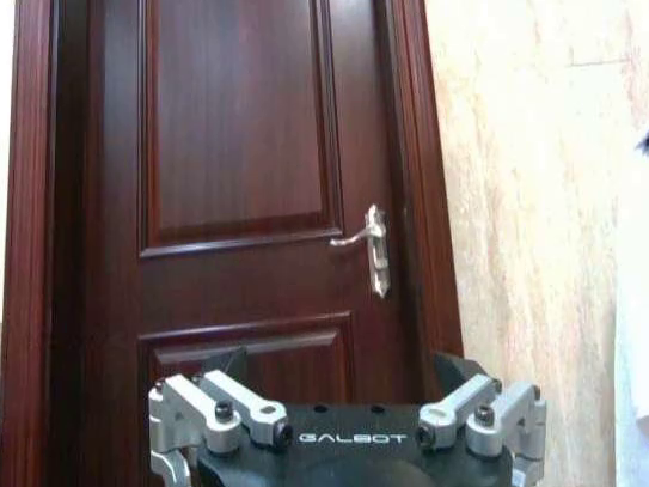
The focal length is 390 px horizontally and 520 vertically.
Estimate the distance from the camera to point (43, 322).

0.677 metres

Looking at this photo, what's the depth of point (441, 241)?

0.722 metres

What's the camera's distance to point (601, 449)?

0.692 metres

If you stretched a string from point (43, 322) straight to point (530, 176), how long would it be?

0.924 metres

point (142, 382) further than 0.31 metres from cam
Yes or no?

yes

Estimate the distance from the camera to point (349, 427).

0.140 metres

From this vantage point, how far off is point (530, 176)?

0.756 metres

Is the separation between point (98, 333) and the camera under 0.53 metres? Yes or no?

no

